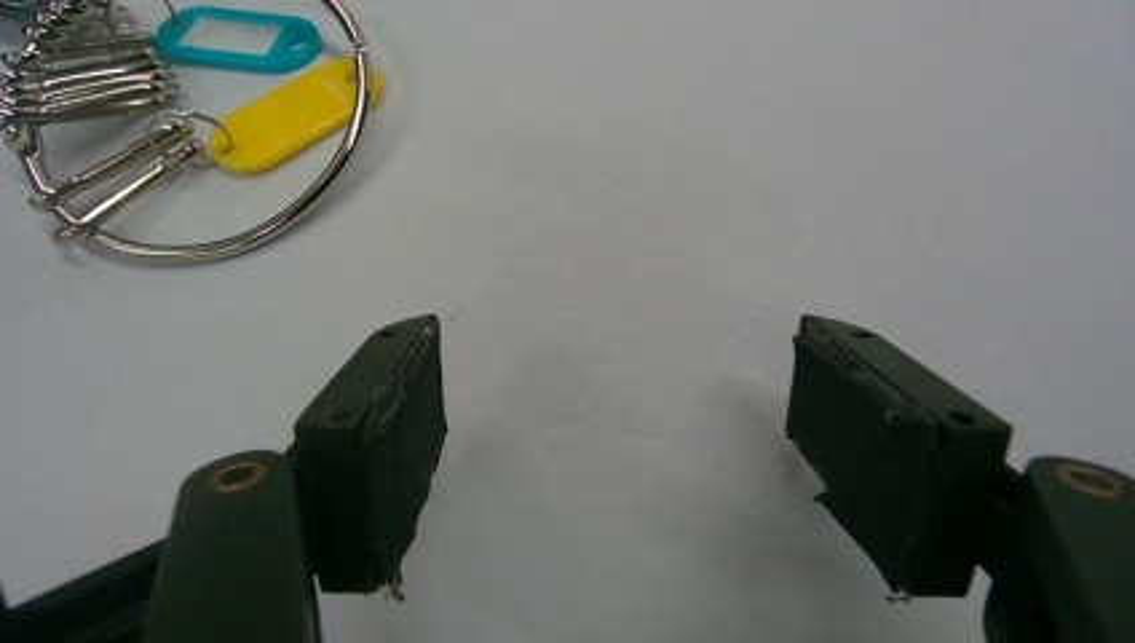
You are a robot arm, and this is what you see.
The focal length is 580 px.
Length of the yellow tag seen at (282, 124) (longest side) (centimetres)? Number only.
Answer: 3.9
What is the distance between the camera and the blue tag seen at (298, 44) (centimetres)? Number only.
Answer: 16.8
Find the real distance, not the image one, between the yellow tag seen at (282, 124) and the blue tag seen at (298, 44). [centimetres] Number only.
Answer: 3.5
